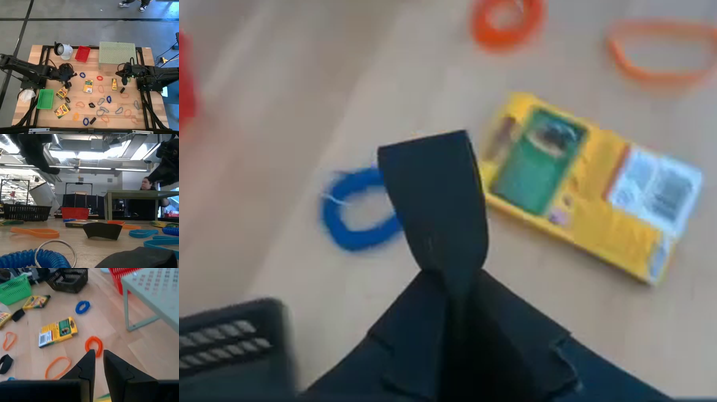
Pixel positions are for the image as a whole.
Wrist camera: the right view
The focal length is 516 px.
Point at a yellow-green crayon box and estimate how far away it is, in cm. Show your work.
Location: (597, 198)
Opposite edges: (487, 139), (680, 231)
Apparent size = sqrt((680 - 487)^2 + (231 - 139)^2) = 214 px
Actual size ≈ 11.1 cm
Depth = focal length * actual size / apparent size = 516 * 11.1 / 214 = 26.8 cm
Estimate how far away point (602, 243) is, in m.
0.263
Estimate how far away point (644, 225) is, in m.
0.265
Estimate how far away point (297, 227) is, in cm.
28.7
